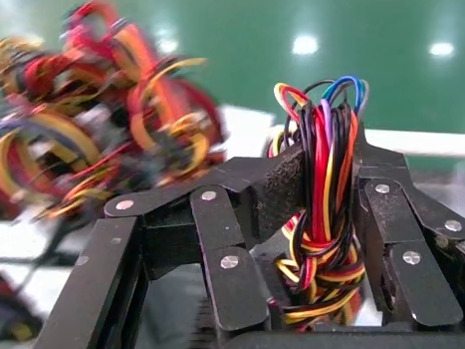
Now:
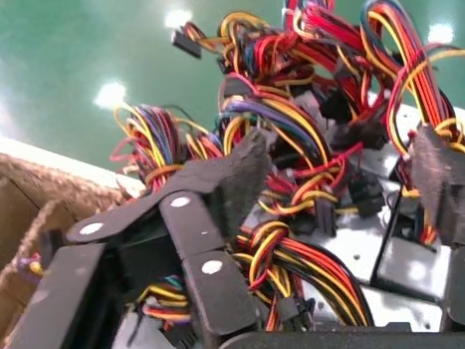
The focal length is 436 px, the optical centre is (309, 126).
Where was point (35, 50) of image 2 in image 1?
out of view
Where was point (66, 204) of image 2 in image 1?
out of view
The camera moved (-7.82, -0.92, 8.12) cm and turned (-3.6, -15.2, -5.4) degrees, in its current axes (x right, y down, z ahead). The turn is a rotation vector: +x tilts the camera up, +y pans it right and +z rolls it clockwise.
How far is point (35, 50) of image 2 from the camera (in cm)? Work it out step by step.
Match in image 1: out of view, so can't triangulate
Depth by eye ≈ 229.3 cm
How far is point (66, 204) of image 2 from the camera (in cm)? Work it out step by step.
Match in image 1: out of view, so can't triangulate
Depth by eye ≈ 45.7 cm
